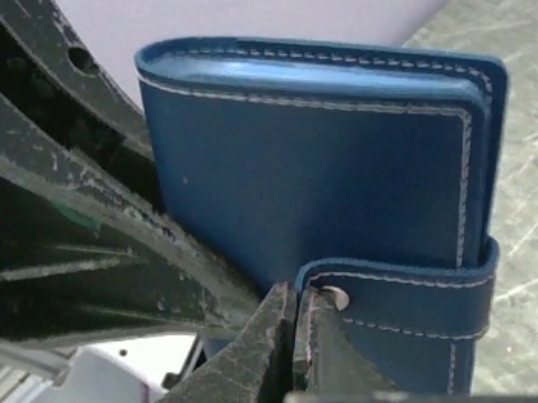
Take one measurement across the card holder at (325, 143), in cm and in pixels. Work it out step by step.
Real span: about 7.6 cm
Opposite edges: (164, 205), (488, 223)
Span in pixels = sqrt((488 - 164)^2 + (223 - 205)^2) = 324 px
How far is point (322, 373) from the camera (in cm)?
9.3
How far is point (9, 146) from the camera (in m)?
0.147
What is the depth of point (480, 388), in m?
0.511
